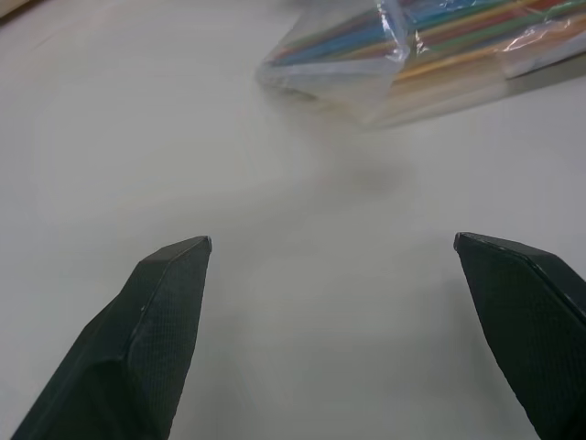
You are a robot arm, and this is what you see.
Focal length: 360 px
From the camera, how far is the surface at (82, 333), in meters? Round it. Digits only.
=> 0.06
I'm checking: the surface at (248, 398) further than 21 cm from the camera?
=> no
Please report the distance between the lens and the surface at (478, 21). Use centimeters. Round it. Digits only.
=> 15
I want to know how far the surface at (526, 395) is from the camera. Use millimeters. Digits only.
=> 71
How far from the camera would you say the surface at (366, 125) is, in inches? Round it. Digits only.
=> 6
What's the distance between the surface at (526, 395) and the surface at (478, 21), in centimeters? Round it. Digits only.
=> 15
